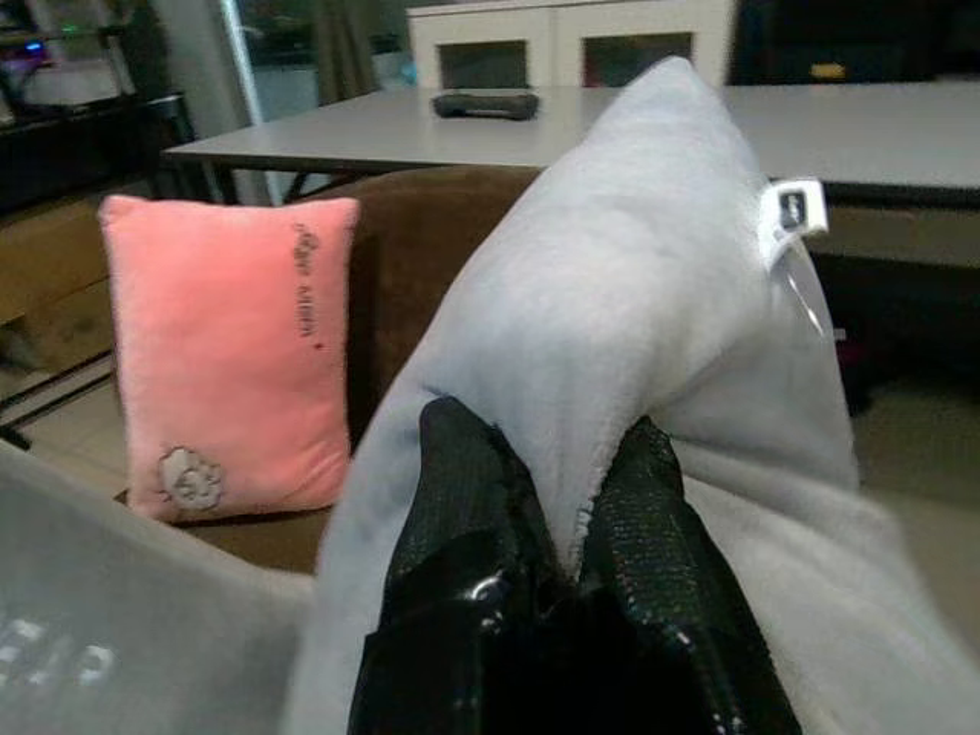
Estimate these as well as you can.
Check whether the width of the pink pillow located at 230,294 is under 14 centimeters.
nope

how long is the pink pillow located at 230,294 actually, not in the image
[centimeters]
35.0

